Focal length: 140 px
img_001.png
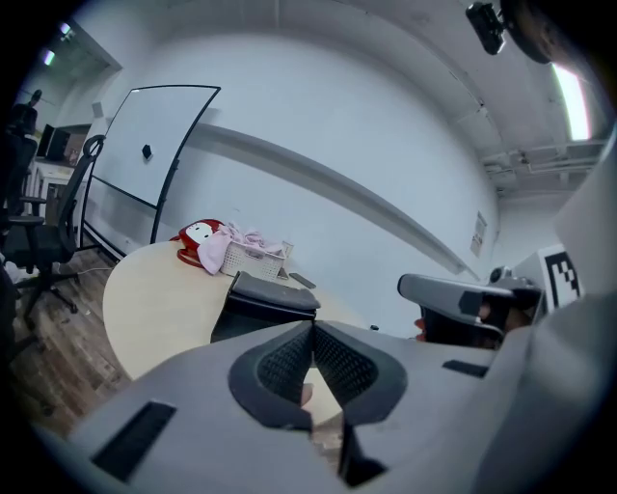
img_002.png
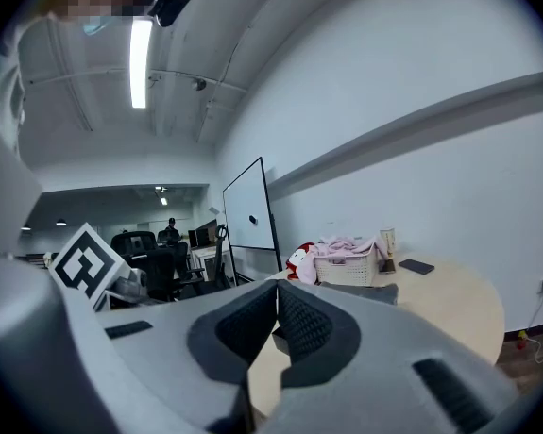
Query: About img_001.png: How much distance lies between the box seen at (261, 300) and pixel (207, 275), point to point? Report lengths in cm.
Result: ~27.3 cm
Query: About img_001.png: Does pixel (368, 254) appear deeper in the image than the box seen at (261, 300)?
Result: yes
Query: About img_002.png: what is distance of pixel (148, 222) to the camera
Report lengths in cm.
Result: ~388.7 cm
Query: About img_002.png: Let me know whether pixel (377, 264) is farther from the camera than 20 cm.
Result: yes
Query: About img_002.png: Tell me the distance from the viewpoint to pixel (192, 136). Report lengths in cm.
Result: ~274.5 cm
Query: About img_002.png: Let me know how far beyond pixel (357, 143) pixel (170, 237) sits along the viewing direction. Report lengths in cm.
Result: ~105.0 cm
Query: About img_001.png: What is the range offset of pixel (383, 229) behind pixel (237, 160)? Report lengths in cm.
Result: ~20.3 cm
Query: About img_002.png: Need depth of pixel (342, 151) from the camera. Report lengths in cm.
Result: ~86.4 cm
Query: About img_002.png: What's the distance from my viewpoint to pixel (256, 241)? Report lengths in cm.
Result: ~150.3 cm
